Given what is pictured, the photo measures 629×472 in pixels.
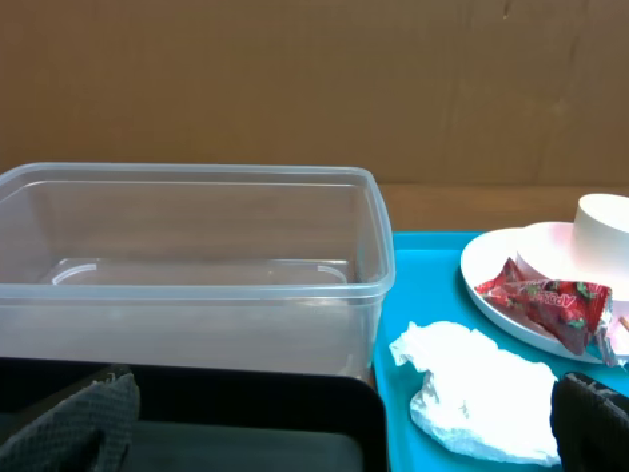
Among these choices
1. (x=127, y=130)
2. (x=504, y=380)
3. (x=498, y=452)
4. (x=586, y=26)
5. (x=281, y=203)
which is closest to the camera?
(x=498, y=452)

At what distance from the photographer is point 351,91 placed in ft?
1.822

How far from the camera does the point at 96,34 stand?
0.536 meters

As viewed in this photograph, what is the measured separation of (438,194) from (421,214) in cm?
6.9

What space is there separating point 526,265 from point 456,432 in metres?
0.157

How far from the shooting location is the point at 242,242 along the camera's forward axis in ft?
1.391

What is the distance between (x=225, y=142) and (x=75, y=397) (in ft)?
1.797

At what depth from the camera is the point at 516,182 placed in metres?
0.608

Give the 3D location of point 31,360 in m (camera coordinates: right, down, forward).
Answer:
(-0.166, 0.073, 0.267)

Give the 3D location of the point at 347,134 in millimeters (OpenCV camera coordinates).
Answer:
(46, -137, 583)

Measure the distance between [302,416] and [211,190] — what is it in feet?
0.709

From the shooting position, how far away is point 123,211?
1.344 feet

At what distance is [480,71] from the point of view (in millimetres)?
534

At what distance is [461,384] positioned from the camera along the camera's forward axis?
10.06 inches

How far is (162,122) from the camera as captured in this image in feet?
1.929

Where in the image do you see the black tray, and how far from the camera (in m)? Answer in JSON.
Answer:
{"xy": [186, 421], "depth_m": 0.280}

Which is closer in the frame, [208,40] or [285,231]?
[285,231]

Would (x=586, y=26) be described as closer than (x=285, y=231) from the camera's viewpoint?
No
